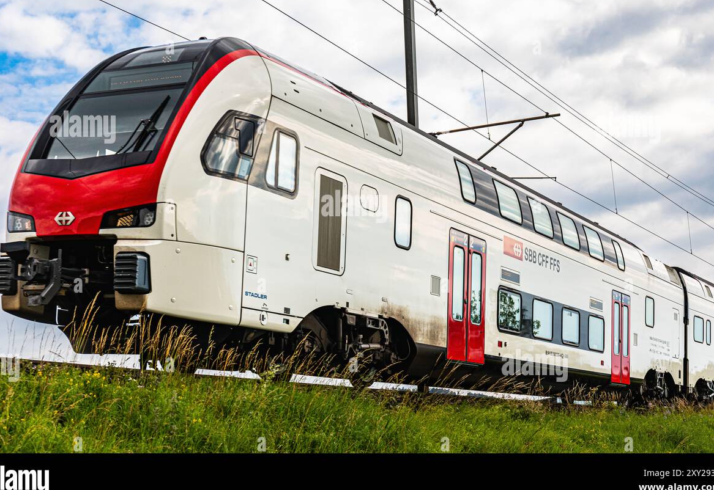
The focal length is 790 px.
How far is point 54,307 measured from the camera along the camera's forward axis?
8060mm

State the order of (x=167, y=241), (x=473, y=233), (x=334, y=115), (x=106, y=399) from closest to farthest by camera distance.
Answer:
(x=106, y=399) < (x=167, y=241) < (x=334, y=115) < (x=473, y=233)

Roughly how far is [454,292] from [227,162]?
484 centimetres

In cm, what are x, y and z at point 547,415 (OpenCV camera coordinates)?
(278, 248, 1148)

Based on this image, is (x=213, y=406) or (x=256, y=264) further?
(x=256, y=264)

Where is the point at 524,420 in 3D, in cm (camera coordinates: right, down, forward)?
(225, 237, 1065)

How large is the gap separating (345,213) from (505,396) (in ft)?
18.1

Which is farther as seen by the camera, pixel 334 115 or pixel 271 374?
pixel 334 115

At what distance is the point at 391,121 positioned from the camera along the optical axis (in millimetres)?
11005

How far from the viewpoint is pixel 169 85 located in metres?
8.26

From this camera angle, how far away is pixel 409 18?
16.5 metres

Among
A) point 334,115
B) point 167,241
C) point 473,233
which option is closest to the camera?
point 167,241

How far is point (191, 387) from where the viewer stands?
6.83m

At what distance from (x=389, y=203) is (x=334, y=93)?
61.7 inches

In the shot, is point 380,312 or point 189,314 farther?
point 380,312

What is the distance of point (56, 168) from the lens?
26.6 feet

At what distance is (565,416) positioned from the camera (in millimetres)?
11652

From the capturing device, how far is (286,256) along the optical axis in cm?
837

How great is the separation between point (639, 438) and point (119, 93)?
8.09 metres

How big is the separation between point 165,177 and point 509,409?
6.21 m

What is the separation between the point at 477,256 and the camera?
487 inches

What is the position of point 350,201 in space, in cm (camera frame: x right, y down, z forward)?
(-8, -53, 949)

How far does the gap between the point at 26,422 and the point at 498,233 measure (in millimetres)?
9231
